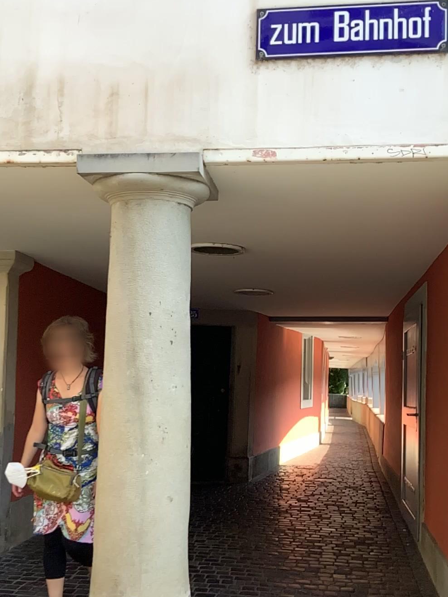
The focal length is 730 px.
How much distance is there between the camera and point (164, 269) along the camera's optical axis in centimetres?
298

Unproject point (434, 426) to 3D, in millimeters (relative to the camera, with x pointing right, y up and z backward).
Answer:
(1420, -864, -4865)

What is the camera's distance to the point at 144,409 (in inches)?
114

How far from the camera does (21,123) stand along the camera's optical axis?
3.12m

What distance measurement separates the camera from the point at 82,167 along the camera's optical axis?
297 cm

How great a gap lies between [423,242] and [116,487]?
2.43 meters

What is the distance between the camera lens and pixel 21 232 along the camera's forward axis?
170 inches

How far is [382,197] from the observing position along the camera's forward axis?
3454 mm

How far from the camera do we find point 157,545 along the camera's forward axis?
2837mm

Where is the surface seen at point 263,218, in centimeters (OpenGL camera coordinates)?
(21, 42, -387)

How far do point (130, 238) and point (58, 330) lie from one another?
1.12 meters

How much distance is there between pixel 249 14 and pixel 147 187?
805mm

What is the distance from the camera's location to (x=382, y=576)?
4.66 m

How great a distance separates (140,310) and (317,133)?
3.25ft

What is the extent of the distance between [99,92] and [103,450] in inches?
58.5

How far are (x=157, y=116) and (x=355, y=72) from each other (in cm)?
80

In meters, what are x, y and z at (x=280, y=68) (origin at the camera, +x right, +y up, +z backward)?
(0.22, 0.91, -2.96)

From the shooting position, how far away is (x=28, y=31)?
3.16 metres
